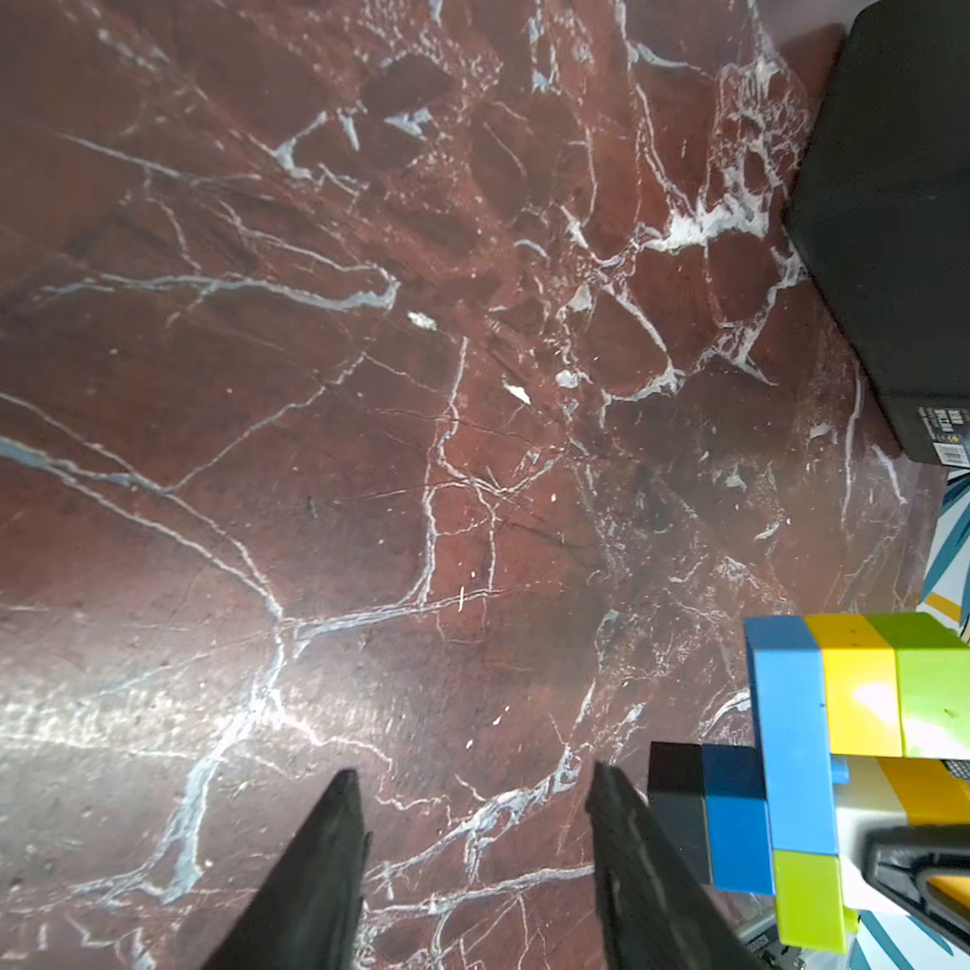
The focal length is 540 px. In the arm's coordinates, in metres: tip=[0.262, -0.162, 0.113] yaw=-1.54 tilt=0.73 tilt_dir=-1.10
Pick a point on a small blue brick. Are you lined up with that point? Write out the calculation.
Small blue brick: at (782, 648)
Spot straight below the gripper: (278, 609)
Error right in the picture ≈ 0.124 m
Error up in the picture ≈ -0.014 m
Picture right, in the arm's axes = (cos(yaw), sin(yaw)) = (cos(-1.54), sin(-1.54)) = (0.031, -1.000)
Picture up, in the arm's axes = (-sin(yaw), cos(yaw)) = (1.000, 0.031)
Move = error right · picture right + error up · picture up = 0.124 · (0.031, -1.000) + (-0.014) · (1.000, 0.031) = (-0.010, -0.124) m
New position = tip + move = (0.262, -0.162) + (-0.010, -0.124) = (0.252, -0.286) m
Distance to move = √((-0.010)² + (-0.124)²) = 0.124 m
Lined up (within 0.02 m)? 0.124 ≥ 0.02, so no
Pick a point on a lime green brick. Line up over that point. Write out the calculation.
Lime green brick: at (810, 897)
Spot straight below the gripper: (278, 609)
Error right in the picture ≈ 0.123 m
Error up in the picture ≈ -0.088 m
Picture right, in the arm's axes = (cos(yaw), sin(yaw)) = (cos(-1.54), sin(-1.54)) = (0.031, -1.000)
Picture up, in the arm's axes = (-sin(yaw), cos(yaw)) = (1.000, 0.031)
Move = error right · picture right + error up · picture up = 0.123 · (0.031, -1.000) + (-0.088) · (1.000, 0.031) = (-0.084, -0.126) m
New position = tip + move = (0.262, -0.162) + (-0.084, -0.126) = (0.178, -0.288) m
Distance to move = √((-0.084)² + (-0.126)²) = 0.151 m
Lined up before the move (within 0.02 m)? 0.151 ≥ 0.02, so no
